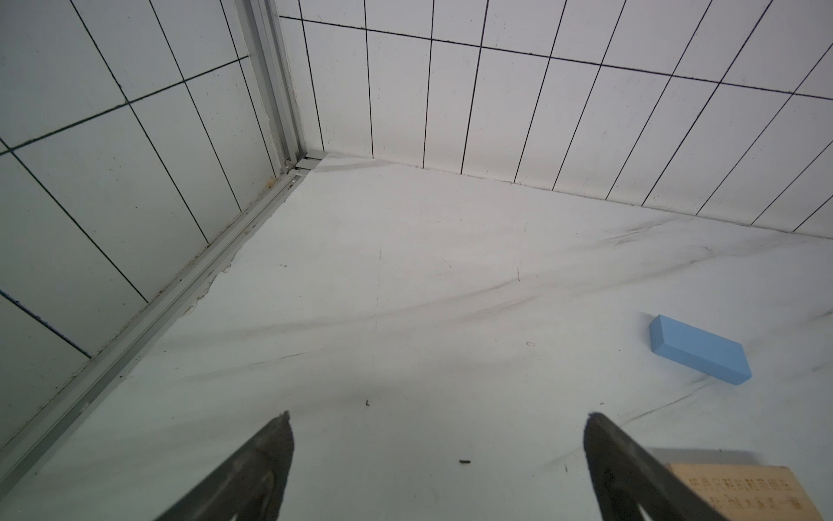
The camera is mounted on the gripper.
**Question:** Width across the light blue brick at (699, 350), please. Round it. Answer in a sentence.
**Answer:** It's about 3 cm across.

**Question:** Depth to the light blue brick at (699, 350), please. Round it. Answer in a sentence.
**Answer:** I'd estimate 22 cm.

